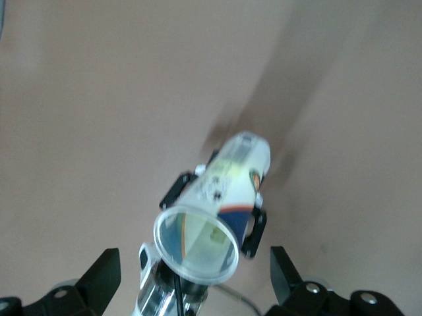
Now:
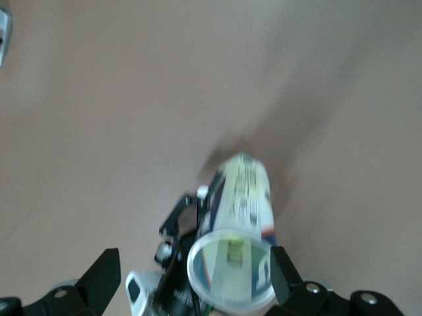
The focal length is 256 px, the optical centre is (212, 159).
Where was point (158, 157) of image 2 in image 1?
[160, 129]
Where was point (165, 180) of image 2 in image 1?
[167, 152]
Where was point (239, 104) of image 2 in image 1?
[239, 73]
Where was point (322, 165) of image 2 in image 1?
[324, 136]
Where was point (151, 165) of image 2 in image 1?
[153, 137]
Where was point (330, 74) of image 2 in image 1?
[334, 38]
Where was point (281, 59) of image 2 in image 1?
[282, 24]
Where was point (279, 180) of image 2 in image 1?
[280, 151]
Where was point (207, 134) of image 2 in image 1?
[207, 105]
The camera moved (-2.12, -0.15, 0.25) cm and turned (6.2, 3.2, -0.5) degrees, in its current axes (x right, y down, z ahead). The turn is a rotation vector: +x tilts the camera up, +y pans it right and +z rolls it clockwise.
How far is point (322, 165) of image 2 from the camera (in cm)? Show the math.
Same point in image 1: (324, 136)
Lens distortion: small
Corrected for the turn = (324, 136) rotated by (-6.2, -3.2, 0.5) degrees = (307, 165)
Parallax in x = 307 − 322 = -15 px
Pixels from centre = 307 − 212 = 95 px
Depth = (focal length × move right − pixels from centre × move ahead) ÷ parallax = (256 × (-2.12) − 95 × 0.25) ÷ (-15) = (-542.72 − 23.75) ÷ (-15) = -566.47 ÷ (-15) = 37.8 cm
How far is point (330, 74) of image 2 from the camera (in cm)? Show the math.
Same point in image 1: (334, 38)
Lens distortion: small
Corrected for the turn = (334, 38) rotated by (-6.2, -3.2, 0.5) degrees = (313, 74)
Parallax in x = 313 − 330 = -17 px
Pixels from centre = 313 − 212 = 101 px
Depth = (focal length × move right − pixels from centre × move ahead) ÷ parallax = (256 × (-2.12) − 101 × 0.25) ÷ (-17) = (-542.72 − 25.25) ÷ (-17) = -567.97 ÷ (-17) = 33.4 cm
